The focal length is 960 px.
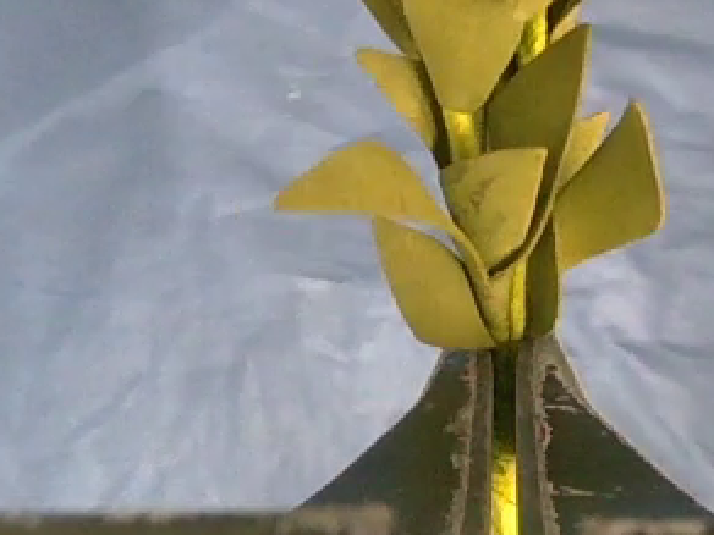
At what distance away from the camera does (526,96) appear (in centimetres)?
11.5

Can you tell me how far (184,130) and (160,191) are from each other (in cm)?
1.9

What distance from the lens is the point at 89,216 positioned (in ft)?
0.91

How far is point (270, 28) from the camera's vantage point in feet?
0.93

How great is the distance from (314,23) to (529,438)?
8.19 inches

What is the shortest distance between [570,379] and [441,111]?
3.7 centimetres

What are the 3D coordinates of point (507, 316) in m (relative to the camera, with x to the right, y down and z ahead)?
(0.020, 0.006, 0.124)

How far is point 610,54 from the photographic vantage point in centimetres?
29.7

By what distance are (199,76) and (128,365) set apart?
83 millimetres

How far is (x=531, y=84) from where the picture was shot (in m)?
0.11

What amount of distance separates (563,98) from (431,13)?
0.02 meters

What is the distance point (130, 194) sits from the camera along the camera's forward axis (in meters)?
0.28

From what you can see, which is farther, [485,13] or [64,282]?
[64,282]

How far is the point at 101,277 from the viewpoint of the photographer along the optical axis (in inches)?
10.93

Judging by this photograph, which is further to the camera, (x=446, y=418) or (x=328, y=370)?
(x=328, y=370)

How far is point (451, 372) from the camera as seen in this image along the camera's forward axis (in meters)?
0.12

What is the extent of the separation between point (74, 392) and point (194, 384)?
0.03 m

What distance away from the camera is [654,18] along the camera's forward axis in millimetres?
299

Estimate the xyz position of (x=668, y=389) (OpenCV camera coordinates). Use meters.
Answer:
(0.102, 0.041, 0.304)

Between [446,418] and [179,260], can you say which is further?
[179,260]

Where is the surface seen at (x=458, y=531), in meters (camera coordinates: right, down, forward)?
(0.008, 0.021, 0.075)
